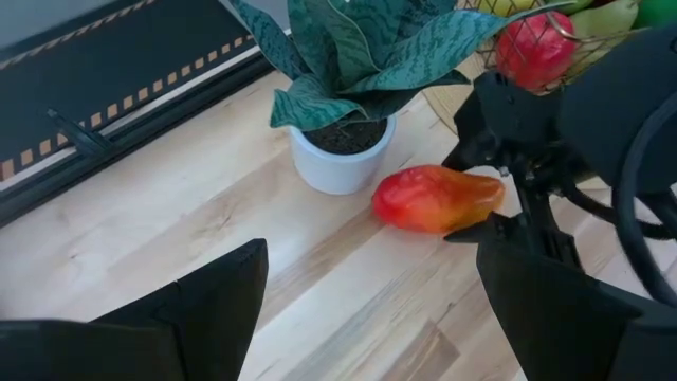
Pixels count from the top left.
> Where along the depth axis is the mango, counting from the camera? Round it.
The depth is 12 inches.
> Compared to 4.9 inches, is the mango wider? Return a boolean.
False
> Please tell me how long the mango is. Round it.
It measures roughly 4 inches.
